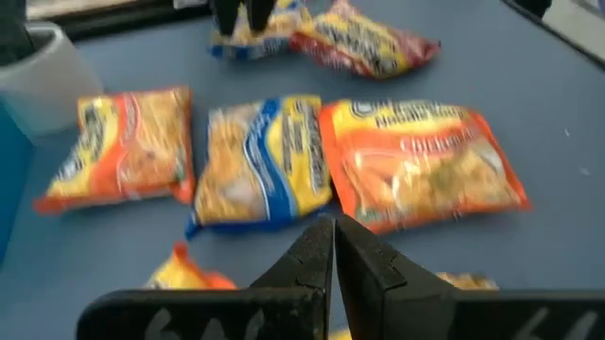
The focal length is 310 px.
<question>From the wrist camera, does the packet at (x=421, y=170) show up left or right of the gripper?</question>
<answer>right</answer>
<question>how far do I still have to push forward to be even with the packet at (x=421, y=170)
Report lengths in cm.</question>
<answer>10.1cm</answer>
